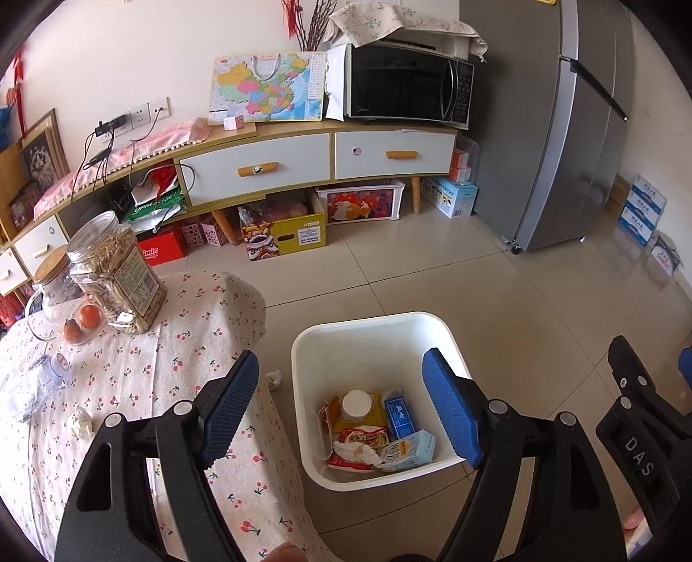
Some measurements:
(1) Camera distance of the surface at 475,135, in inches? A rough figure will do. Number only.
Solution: 36
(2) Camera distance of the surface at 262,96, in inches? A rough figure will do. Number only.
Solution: 29
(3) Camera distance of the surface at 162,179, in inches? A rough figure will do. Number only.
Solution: 28
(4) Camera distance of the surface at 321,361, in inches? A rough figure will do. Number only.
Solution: 16
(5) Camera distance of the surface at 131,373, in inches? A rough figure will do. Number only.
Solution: 10
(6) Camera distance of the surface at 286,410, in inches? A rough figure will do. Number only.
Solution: 21
